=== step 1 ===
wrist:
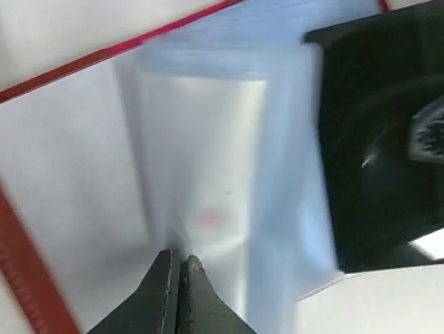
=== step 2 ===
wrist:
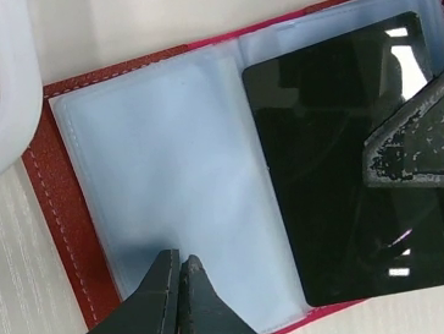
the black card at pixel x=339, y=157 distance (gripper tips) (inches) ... 2.7
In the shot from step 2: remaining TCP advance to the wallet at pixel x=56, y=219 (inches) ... 0.4
